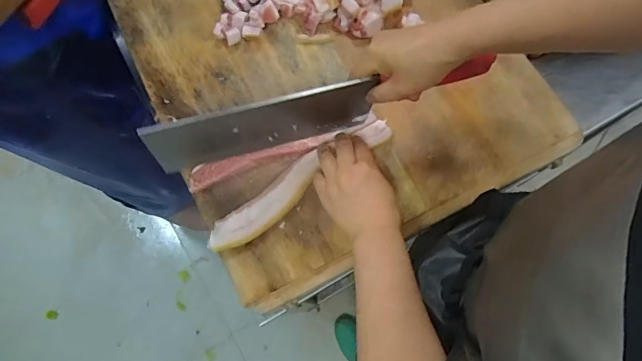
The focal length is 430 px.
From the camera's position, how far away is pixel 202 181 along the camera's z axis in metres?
0.514

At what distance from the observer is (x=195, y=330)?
1.240 metres

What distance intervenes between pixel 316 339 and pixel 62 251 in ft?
2.701

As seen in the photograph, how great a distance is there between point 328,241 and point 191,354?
3.033 feet

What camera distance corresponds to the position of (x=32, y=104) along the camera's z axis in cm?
57.0

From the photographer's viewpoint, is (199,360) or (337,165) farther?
(199,360)

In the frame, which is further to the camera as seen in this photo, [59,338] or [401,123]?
[59,338]

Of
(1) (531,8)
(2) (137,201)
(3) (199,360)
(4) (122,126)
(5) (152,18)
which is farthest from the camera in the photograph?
(3) (199,360)

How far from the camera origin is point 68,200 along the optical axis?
4.454 feet

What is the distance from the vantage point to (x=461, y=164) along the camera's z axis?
51.6 centimetres

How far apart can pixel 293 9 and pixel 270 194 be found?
254 mm

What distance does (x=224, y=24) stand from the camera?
56.8cm

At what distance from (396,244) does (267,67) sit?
1.002 feet

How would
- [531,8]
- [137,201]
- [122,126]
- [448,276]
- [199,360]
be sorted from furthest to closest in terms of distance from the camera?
[199,360] > [137,201] > [122,126] > [448,276] > [531,8]

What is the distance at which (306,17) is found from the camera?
0.568 meters

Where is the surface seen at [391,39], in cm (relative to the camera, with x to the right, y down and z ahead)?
(6.3, -12.5, 38.0)

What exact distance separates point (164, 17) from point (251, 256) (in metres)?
0.357

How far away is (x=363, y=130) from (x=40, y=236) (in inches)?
48.28

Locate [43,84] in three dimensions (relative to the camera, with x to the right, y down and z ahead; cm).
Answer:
(-36.3, -12.6, 56.3)

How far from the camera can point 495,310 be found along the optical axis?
0.241 meters

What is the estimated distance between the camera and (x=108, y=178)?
32.72 inches

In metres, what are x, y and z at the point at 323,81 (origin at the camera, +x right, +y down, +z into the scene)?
(0.003, -0.128, 0.556)

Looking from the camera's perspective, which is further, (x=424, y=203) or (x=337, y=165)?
(x=424, y=203)
